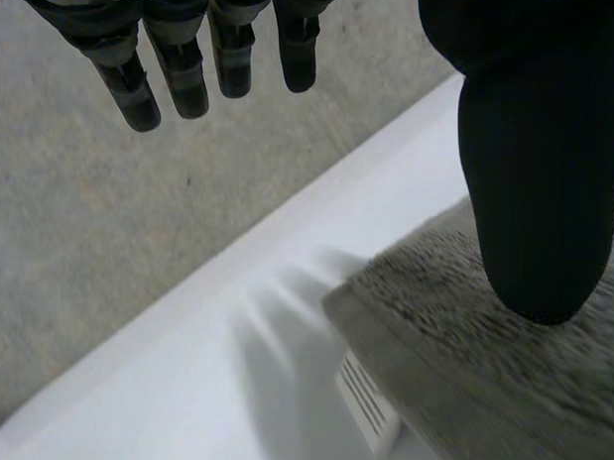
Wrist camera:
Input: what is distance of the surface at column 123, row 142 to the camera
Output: 48.0 cm.
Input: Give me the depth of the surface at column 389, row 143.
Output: 48.4 cm.
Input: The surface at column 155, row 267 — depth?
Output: 50.6 cm.
